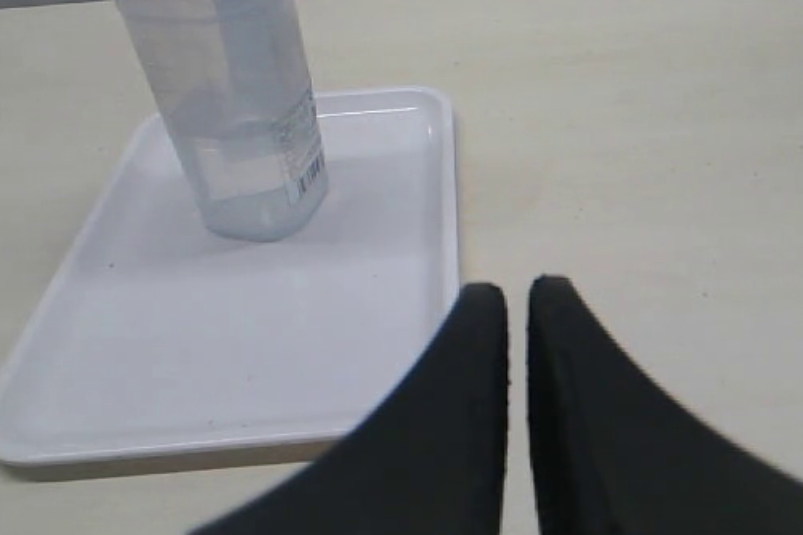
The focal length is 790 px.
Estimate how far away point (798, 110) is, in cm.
49.7
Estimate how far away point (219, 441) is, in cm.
31.2
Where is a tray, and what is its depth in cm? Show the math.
Pixel: (174, 338)
Edge pixels: (45, 292), (456, 255)
Apparent span = √((456 − 45)² + (292 − 255)²) = 413 px
Physical span ≈ 19.7 cm
Distance from the camera = focal length × physical span ÷ apparent span = 790 × 19.7 ÷ 413 = 37.7 cm
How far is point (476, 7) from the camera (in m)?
0.651
